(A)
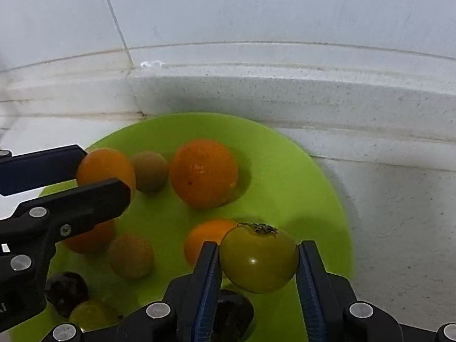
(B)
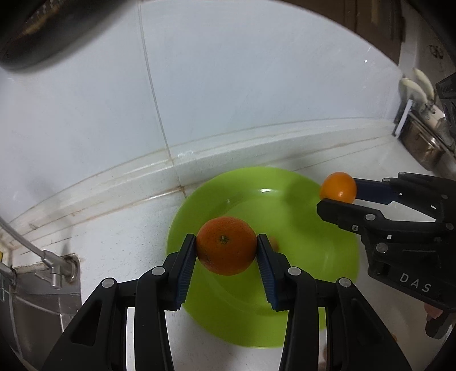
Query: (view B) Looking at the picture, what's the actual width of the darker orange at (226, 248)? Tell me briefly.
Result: It measures about 0.038 m.
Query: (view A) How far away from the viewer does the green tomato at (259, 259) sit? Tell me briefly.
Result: I'd estimate 0.106 m.
